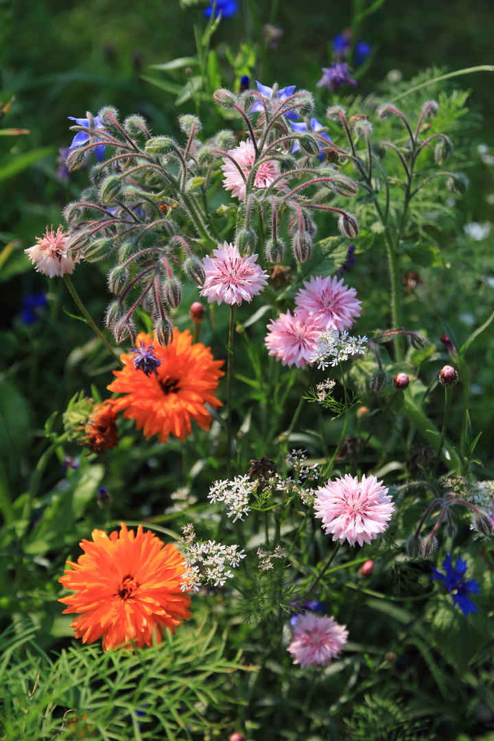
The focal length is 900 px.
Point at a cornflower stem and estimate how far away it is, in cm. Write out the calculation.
Position in the image: (230, 385)
Opposite edges: (228, 475), (232, 304)
Size in pixels = sqrt((232 - 228)^2 + (475 - 304)^2) = 171 px
Real size: about 9.3 cm
Distance = focal length * real size / size in pixels = 900 * 9.3 / 171 = 48.9 cm
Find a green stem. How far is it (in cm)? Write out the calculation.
Position in the image: (87, 315)
Opposite edges: (64, 276), (118, 362)
Size in pixels = sqrt((118 - 64)^2 + (362 - 276)^2) = 102 px
Real size: about 5.6 cm
Distance = focal length * real size / size in pixels = 900 * 5.6 / 102 = 49.4 cm
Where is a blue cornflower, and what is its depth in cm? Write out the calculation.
Position in the image: (457, 584)
Opposite edges: (444, 558), (473, 612)
Size in pixels = sqrt((473 - 444)^2 + (612 - 558)^2) = 61 px
Real size: about 3.3 cm
Distance = focal length * real size / size in pixels = 900 * 3.3 / 61 = 48.7 cm
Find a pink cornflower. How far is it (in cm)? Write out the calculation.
Position in the image: (354, 508)
Opposite edges: (315, 505), (392, 512)
Size in pixels = sqrt((392 - 315)^2 + (512 - 505)^2) = 77 px
Real size: about 3.8 cm
Distance = focal length * real size / size in pixels = 900 * 3.8 / 77 = 44.4 cm
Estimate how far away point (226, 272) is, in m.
0.449
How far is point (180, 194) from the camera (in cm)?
47.0
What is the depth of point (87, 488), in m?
0.583
